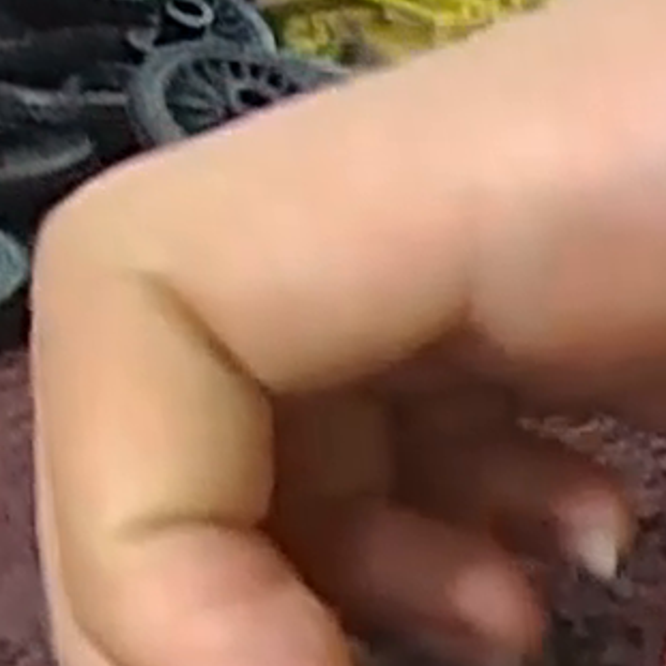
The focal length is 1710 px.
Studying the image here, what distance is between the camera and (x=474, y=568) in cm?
14.7

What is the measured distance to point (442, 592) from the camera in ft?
0.48

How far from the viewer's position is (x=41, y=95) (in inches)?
10.91

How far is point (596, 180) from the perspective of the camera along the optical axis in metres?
0.11

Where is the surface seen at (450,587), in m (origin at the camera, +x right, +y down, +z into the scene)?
(0.010, 0.022, 0.146)

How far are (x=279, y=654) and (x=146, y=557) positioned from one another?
1.1 centimetres

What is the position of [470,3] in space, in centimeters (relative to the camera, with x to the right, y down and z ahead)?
(3.0, -7.2, 37.2)

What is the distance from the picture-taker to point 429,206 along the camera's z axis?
11.5cm

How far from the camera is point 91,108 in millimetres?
276

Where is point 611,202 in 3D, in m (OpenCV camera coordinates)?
(0.018, -0.009, 0.111)

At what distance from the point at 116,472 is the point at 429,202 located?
0.094 feet

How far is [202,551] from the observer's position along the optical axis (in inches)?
4.70

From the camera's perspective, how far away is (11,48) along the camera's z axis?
28.3cm

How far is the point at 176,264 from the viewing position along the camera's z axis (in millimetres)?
119

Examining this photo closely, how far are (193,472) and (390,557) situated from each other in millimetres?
33

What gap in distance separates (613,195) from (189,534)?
38mm
